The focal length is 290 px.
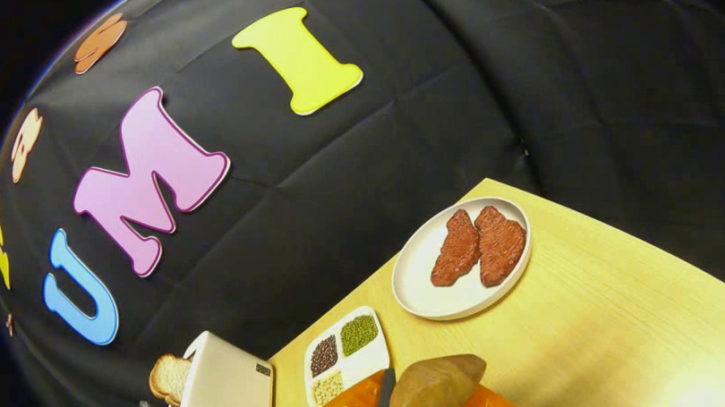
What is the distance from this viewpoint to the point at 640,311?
14.4 cm

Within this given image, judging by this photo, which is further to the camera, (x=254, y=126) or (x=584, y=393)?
(x=254, y=126)

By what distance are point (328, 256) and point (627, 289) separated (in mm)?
535

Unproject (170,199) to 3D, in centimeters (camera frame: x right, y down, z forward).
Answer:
(-40.0, -2.9, 49.9)

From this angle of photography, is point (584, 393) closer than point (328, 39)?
Yes

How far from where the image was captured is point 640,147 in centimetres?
41.0

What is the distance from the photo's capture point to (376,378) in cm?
11.6

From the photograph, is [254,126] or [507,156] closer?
[254,126]

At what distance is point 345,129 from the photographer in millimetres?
577

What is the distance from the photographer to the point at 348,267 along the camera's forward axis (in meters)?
0.613

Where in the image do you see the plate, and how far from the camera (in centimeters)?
[423,281], 37.8 centimeters

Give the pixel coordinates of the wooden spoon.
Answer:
[433,390]

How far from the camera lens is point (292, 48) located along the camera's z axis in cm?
52.5

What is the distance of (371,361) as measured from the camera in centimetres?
30.9

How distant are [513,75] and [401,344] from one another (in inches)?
26.99

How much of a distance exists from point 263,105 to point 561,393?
66.5 cm

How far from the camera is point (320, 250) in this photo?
0.594 m

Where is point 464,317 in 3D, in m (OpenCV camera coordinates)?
(0.113, 0.147, 0.288)

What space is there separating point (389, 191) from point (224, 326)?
0.516 m
